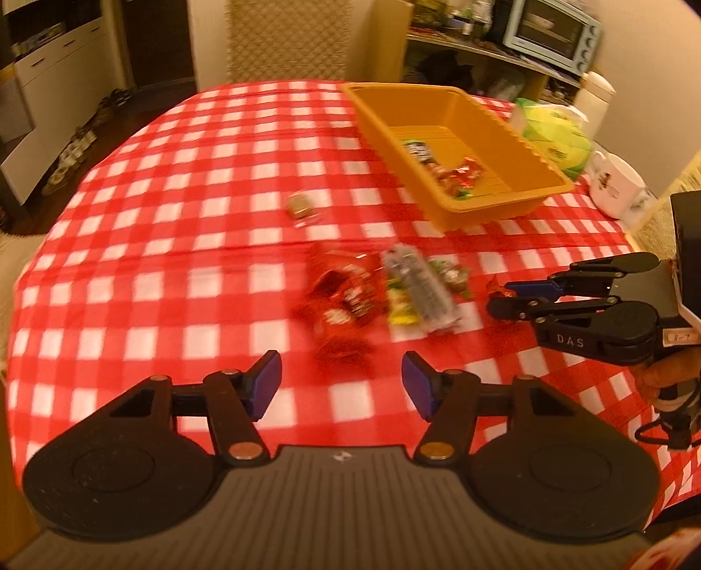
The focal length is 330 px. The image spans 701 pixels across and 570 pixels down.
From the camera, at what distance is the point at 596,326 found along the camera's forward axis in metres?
0.15

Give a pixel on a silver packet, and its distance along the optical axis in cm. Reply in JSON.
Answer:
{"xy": [416, 285], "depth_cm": 25.4}

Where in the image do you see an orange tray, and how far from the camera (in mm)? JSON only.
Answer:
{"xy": [443, 109], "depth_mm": 465}

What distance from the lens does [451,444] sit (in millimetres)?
61

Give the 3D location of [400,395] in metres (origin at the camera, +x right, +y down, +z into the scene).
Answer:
(0.043, 0.087, 0.229)

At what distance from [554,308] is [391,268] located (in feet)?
0.45

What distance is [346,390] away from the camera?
228 millimetres

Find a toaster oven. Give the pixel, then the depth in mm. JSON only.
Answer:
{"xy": [552, 34], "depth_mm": 806}

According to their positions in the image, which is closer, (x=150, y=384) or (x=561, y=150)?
(x=150, y=384)

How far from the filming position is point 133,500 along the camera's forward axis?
0.127 ft

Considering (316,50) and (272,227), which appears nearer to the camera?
(272,227)

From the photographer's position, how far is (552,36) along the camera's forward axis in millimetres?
811

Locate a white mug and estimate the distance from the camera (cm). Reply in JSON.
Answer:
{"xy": [614, 184], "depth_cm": 36.4}

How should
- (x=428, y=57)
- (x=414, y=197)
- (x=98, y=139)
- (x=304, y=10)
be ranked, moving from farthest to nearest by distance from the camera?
(x=98, y=139), (x=428, y=57), (x=304, y=10), (x=414, y=197)

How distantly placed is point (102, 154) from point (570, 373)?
2.50 m

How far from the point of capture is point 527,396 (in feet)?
0.25

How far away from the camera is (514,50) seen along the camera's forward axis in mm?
893

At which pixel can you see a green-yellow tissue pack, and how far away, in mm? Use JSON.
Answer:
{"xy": [554, 136], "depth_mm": 399}

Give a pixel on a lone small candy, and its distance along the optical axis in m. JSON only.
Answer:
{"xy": [302, 205], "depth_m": 0.321}

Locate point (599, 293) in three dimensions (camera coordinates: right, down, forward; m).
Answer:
(0.206, 0.013, 0.203)

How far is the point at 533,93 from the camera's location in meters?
0.97

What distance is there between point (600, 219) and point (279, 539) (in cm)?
56.7
